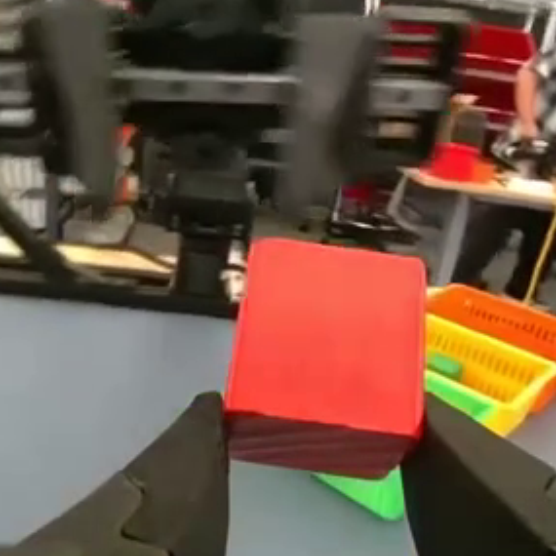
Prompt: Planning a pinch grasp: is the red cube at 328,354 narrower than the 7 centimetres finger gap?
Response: Yes.

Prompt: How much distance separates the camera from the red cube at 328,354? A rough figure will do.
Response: 10 centimetres.

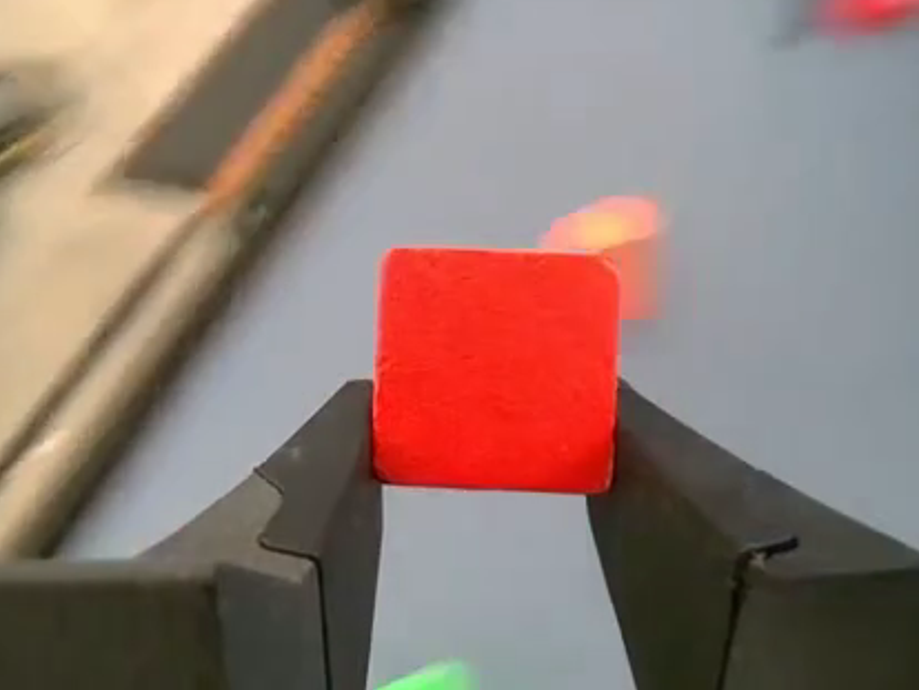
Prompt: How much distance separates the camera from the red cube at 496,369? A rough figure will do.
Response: 9 centimetres.

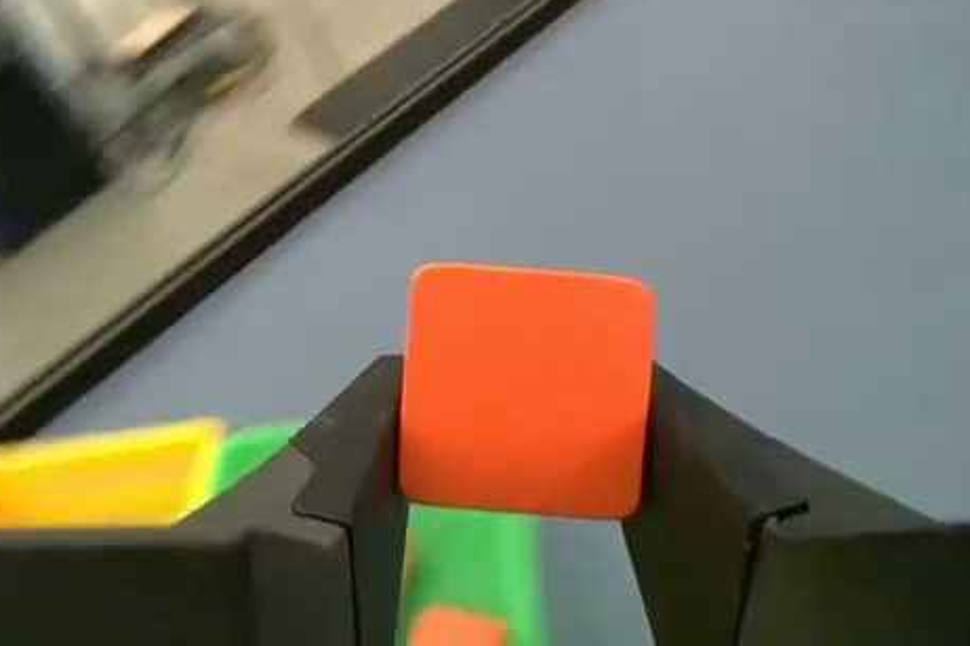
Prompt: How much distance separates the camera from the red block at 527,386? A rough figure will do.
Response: 8 centimetres.

